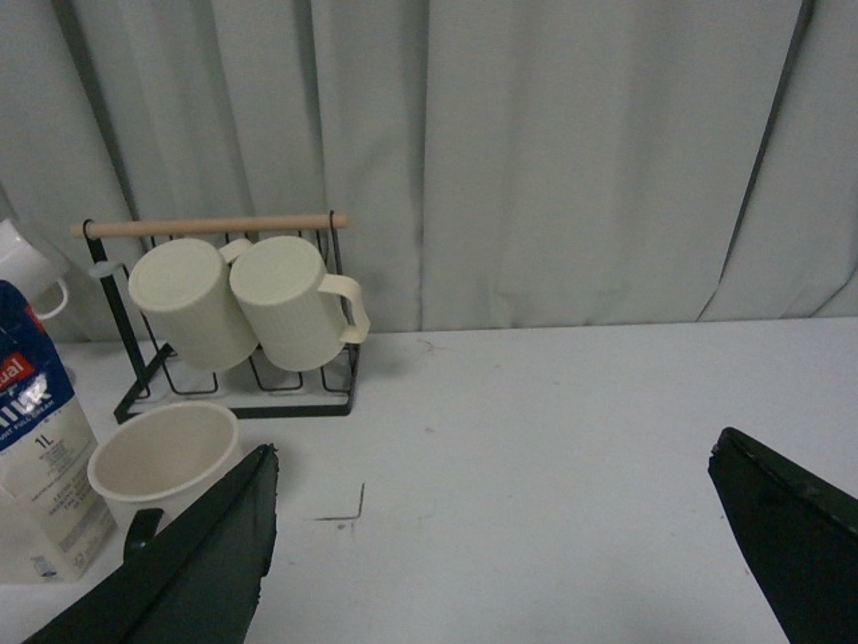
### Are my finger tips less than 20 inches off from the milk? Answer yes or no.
yes

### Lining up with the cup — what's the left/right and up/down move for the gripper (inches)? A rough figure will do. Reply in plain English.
That's 8 inches left and 9 inches down.

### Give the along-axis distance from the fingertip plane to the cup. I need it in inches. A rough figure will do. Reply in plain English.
Something like 9 inches.

